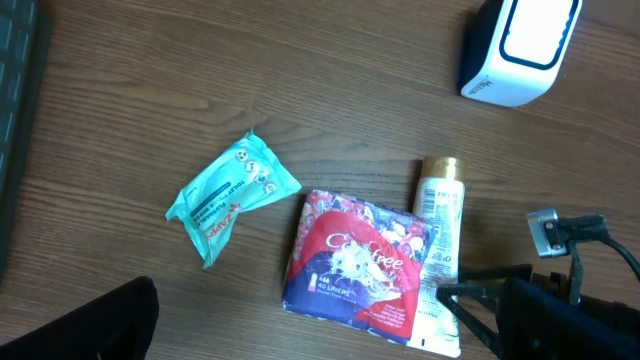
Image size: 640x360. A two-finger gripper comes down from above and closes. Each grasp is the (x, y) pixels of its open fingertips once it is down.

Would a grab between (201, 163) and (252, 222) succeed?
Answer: Yes

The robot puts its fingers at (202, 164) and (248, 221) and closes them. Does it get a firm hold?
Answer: Yes

